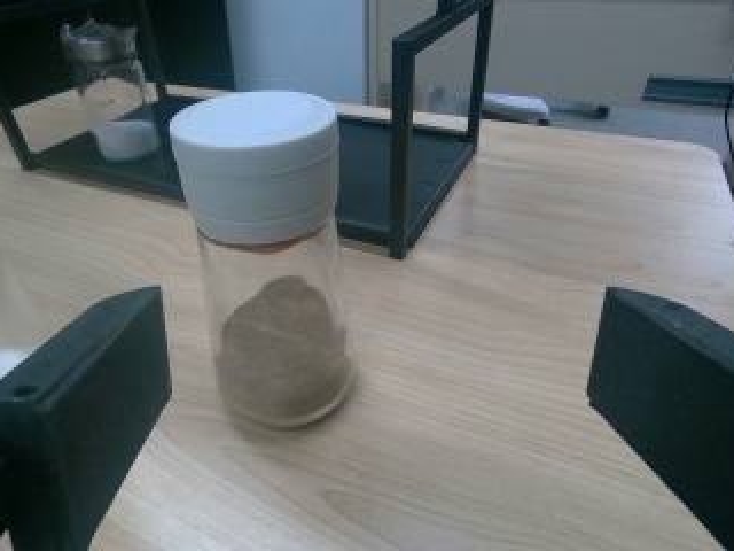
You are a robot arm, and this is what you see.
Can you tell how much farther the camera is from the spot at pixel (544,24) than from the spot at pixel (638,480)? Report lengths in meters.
About 1.178 metres.
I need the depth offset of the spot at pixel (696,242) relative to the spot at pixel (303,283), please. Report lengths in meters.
About 0.171 metres.
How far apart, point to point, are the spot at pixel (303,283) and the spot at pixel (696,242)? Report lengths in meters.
About 0.301 metres.
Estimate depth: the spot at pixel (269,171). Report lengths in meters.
About 0.148 metres.
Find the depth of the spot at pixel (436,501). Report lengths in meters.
About 0.196 metres.
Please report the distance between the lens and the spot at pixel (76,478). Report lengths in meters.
About 0.062 metres.
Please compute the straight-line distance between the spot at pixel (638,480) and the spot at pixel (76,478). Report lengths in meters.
About 0.215 metres.
